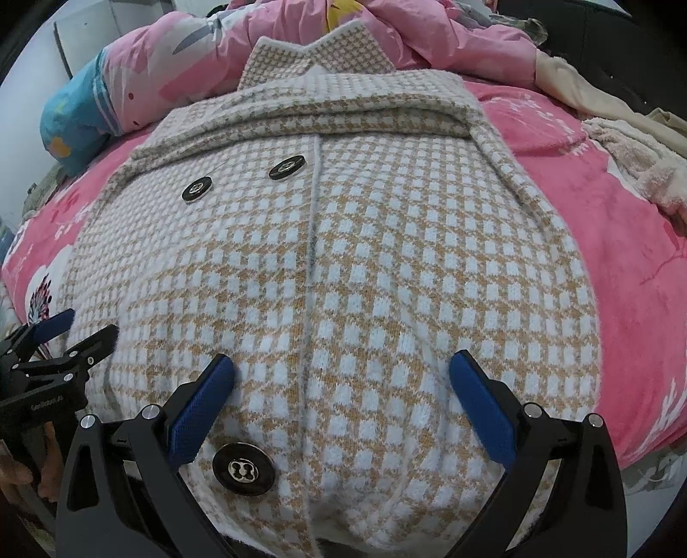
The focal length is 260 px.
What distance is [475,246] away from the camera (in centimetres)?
12.7

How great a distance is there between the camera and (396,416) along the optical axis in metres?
0.095

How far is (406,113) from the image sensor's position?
0.190 meters

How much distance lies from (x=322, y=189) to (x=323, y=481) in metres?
0.156

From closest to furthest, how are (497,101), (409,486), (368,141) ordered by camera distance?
(409,486) < (368,141) < (497,101)

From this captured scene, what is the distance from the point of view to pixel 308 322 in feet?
0.373

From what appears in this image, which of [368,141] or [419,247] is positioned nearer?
[419,247]

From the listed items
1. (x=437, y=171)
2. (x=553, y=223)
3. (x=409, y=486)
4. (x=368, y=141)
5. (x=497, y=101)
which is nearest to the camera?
(x=409, y=486)

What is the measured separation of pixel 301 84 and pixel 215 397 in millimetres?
293

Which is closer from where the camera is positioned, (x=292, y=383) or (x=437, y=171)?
(x=292, y=383)

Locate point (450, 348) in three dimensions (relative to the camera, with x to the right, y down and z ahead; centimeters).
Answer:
(4.7, 2.7, 10.5)

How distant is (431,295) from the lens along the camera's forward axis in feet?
0.384

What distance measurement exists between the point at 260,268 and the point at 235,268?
1.4 centimetres

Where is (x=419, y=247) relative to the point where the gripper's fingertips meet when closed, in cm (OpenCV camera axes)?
(3.9, -5.6, 0.1)

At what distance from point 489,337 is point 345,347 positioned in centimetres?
6.5

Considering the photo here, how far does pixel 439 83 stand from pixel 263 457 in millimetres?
365

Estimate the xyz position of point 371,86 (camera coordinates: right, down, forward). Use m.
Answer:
(0.032, -0.210, 0.220)

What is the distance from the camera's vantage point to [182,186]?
192 millimetres

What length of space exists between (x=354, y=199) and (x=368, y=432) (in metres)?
0.121

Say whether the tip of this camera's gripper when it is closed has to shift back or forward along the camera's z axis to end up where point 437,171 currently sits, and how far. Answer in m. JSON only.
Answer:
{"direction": "forward", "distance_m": 0.037}

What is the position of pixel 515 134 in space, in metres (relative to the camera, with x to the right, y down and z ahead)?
(0.183, -0.159, 0.200)

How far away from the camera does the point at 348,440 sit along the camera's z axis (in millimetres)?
93

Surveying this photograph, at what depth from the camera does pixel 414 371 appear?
95 mm

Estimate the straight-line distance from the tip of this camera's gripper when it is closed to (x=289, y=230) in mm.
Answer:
71

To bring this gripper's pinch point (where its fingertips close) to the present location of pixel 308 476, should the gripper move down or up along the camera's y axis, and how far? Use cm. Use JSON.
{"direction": "down", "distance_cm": 4.5}

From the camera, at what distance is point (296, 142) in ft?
0.640
